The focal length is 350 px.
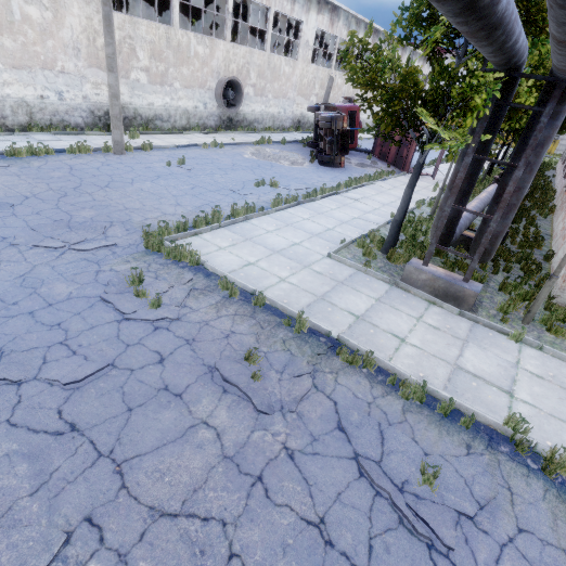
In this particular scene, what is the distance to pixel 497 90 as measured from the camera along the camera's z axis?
6.66m

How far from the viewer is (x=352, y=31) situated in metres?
8.18

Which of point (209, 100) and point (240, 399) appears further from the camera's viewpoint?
point (209, 100)

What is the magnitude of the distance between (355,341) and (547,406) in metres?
3.39

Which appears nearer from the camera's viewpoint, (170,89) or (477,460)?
(477,460)

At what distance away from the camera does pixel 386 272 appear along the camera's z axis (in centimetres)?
935

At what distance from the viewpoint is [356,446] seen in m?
4.59

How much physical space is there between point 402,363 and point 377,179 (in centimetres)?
1498

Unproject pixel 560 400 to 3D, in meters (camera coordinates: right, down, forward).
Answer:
(4.89, 2.08, 5.97)

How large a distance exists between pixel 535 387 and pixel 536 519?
2758 mm

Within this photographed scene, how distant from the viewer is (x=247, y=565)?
10.9ft

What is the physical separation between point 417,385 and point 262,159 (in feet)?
54.0

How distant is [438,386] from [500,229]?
4.24 m

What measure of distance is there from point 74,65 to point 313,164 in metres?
12.6

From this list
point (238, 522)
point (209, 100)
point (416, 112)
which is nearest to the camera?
point (238, 522)

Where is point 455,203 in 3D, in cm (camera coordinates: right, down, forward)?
(410, -188, 813)

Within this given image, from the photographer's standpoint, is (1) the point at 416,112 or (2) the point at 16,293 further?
(1) the point at 416,112

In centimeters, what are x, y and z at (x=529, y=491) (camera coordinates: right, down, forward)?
(320, 271, 439)

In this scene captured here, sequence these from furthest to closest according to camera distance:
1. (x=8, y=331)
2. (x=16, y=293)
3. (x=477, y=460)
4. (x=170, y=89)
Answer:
(x=170, y=89), (x=16, y=293), (x=8, y=331), (x=477, y=460)

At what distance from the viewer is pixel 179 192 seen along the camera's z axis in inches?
487

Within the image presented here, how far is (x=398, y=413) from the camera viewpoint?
5.19m

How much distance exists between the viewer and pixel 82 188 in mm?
11275

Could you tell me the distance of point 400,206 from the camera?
32.1 feet
